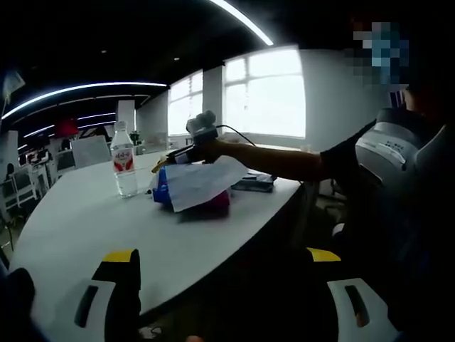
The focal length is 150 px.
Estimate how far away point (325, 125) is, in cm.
182.2
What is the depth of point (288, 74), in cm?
200.1
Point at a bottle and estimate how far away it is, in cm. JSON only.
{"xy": [122, 147], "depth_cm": 27.0}
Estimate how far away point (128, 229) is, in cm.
18.8
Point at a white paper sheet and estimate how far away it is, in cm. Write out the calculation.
Position in the image: (193, 184)
Opposite edges: (168, 189), (242, 176)
Span in pixels = sqrt((242 - 168)^2 + (189 - 176)^2) = 75 px
Actual span: about 12.5 cm
Distance = focal length * actual span / span in pixels = 150 * 12.5 / 75 = 25.0 cm
